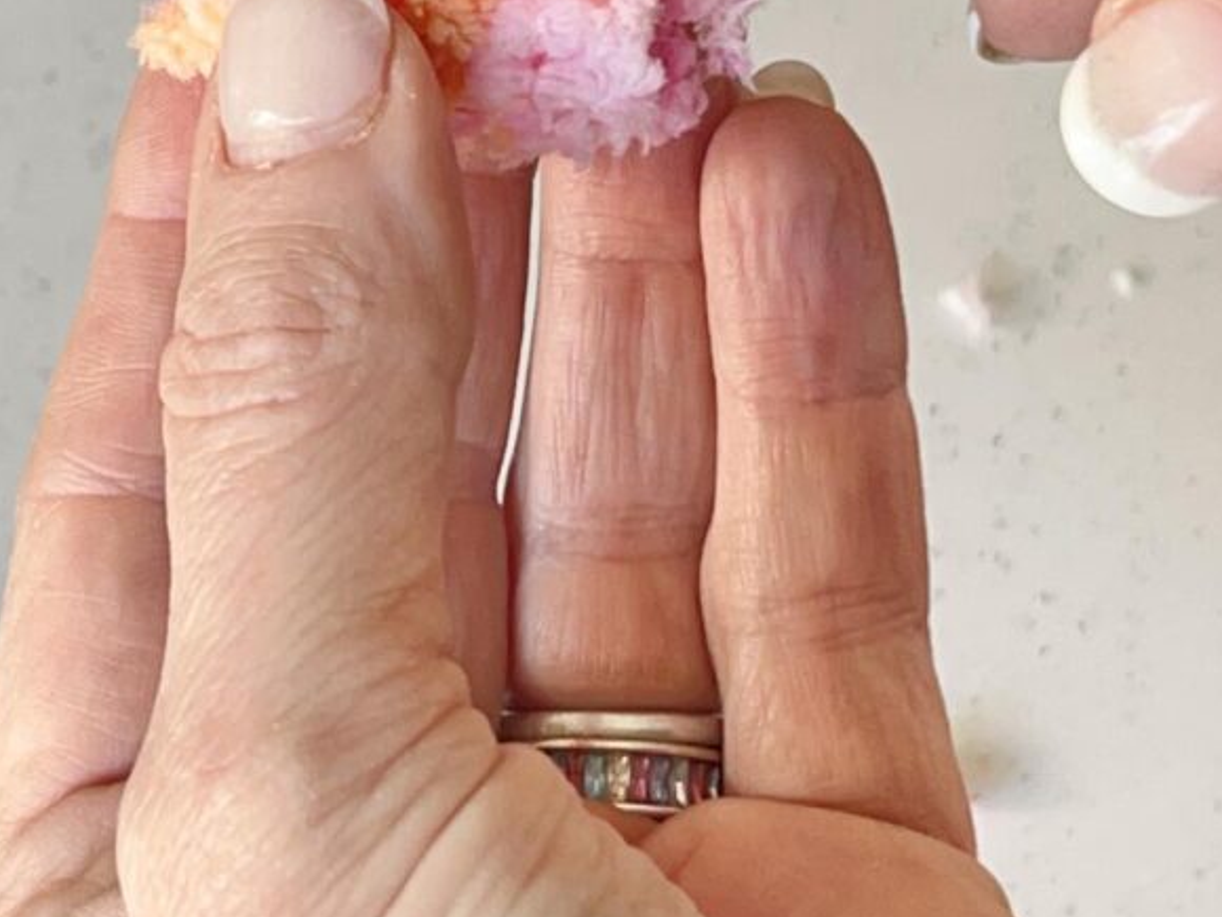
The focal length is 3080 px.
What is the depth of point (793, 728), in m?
0.272
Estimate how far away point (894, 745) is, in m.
0.272
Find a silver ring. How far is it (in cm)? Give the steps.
Location: (626, 753)
Edges: (500, 730), (721, 772)
Size in pixels = sqrt((721 - 500)**2 + (772 - 730)**2) = 225 px
Physical size ~ 2.0 cm
Depth = focal length * physical size / size in pixels = 3080 * 2.0 / 225 = 27.4 cm
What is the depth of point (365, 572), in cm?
22.3
